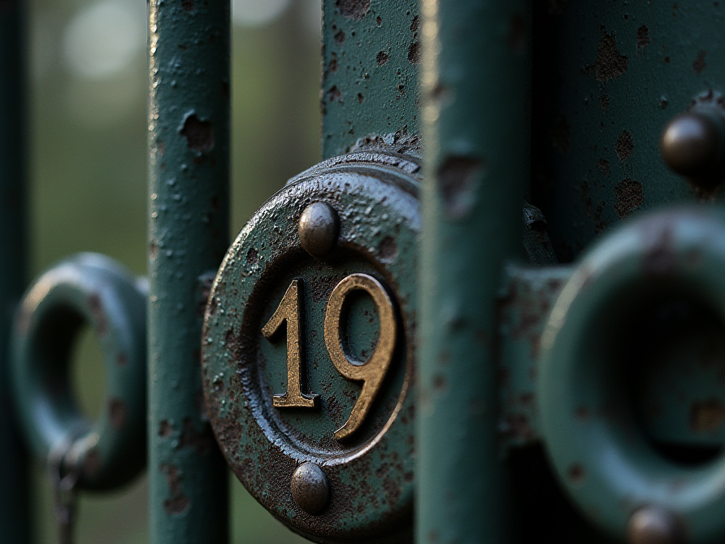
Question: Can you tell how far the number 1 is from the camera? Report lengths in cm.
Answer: about 26.7 centimeters

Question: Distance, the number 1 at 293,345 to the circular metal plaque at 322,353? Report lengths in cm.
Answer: about 0.7 centimeters

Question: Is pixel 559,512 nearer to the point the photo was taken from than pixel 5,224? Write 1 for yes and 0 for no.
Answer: 1

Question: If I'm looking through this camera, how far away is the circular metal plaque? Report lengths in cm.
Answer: about 26.5 centimeters

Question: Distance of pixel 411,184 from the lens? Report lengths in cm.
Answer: about 25.4 centimeters

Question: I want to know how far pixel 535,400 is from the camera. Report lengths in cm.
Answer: about 22.2 centimeters

